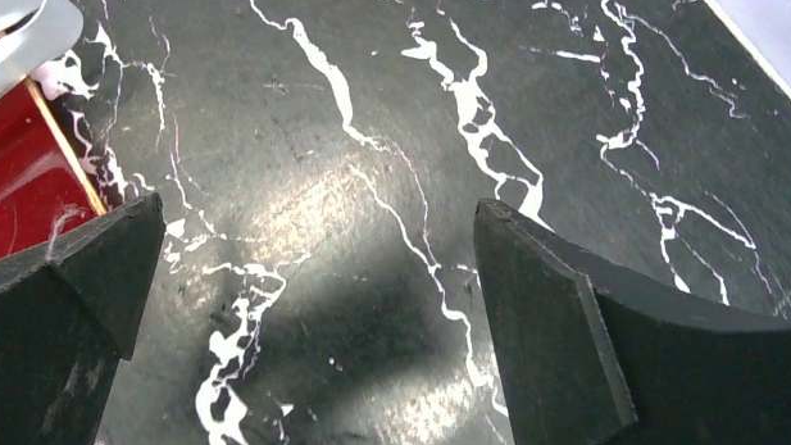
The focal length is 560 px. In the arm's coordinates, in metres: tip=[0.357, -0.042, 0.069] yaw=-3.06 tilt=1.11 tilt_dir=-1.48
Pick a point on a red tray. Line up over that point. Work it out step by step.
Red tray: pixel (0, 191)
Spot straight below the gripper: (323, 229)
Offset right in the picture ≈ -0.119 m
Offset up in the picture ≈ 0.015 m
Picture right, in the arm's axes = (cos(yaw), sin(yaw)) = (cos(-3.06), sin(-3.06)) = (-0.997, -0.082)
Picture up, in the arm's axes = (-sin(yaw), cos(yaw)) = (0.082, -0.997)
Move = offset right × picture right + offset up × picture up = -0.119 × (-0.997, -0.082) + 0.015 × (0.082, -0.997) = (0.120, -0.005) m
New position = tip + move = (0.357, -0.042) + (0.120, -0.005) = (0.477, -0.047) m
Length of the move = √(0.120² + (-0.005)²) = 0.120 m
Lined up before the move (within 0.02 m)? 0.120 ≥ 0.02, so no
